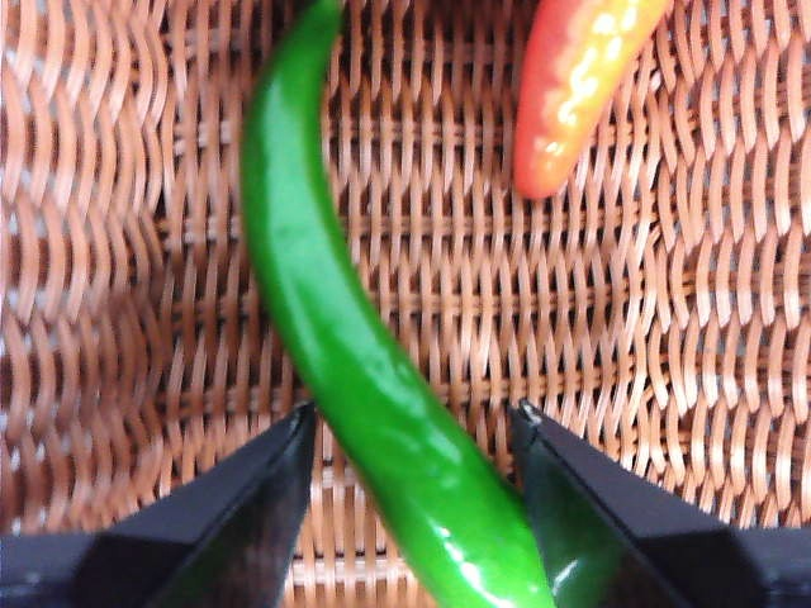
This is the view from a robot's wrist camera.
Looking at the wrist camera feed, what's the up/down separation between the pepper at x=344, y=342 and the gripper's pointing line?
Up by 0.020 m.
